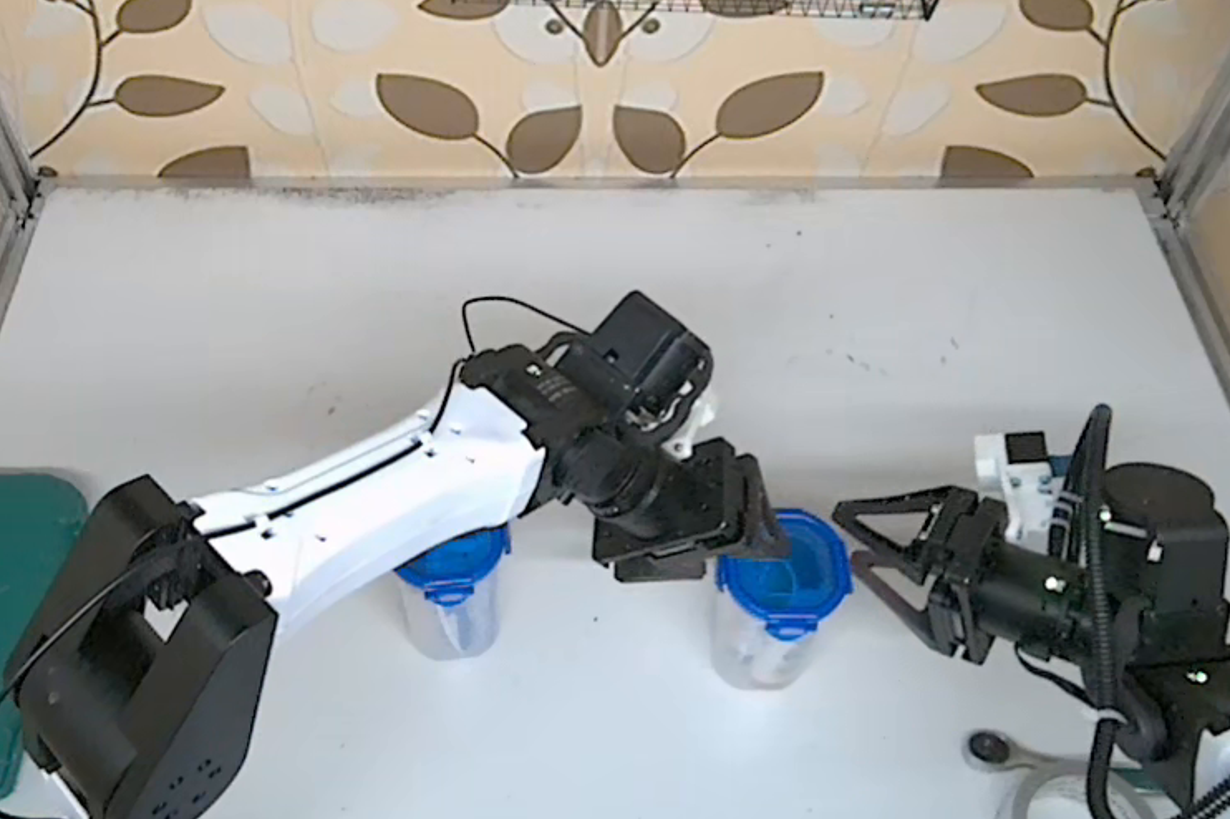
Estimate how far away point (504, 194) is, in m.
1.24
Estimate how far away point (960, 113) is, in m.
1.19
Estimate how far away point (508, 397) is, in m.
0.63
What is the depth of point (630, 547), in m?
0.76
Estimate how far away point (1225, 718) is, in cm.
59.5
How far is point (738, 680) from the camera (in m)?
0.90
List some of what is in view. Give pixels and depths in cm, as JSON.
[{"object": "left clear toiletry cup", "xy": [448, 630], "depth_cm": 87.6}]
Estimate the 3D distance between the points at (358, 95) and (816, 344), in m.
0.49
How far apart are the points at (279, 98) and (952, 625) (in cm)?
77.5
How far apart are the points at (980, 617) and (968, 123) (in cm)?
61.5
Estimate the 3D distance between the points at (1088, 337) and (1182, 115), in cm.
26.1
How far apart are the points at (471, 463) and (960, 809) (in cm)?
51.1
